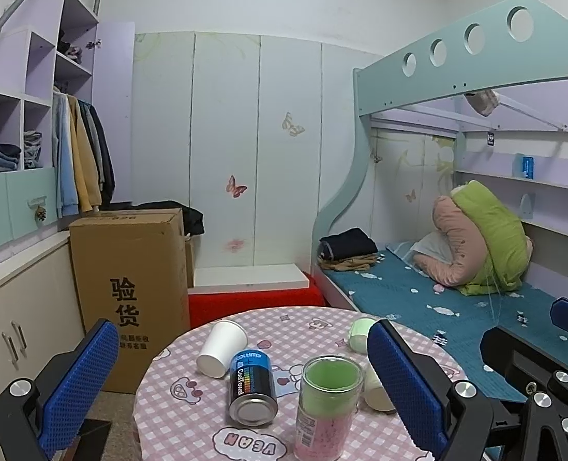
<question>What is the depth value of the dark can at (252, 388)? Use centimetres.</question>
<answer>Somewhere near 37.5 cm.</answer>
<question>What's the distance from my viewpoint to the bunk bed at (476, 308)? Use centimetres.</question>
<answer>About 131.6 cm from the camera.</answer>
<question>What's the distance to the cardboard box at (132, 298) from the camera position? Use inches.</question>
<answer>Approximately 45.2 in.</answer>
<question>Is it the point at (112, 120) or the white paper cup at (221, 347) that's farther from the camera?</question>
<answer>The point at (112, 120).</answer>
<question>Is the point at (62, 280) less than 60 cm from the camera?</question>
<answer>No</answer>
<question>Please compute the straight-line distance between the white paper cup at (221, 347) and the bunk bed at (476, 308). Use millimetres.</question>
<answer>roughly 1349 mm</answer>
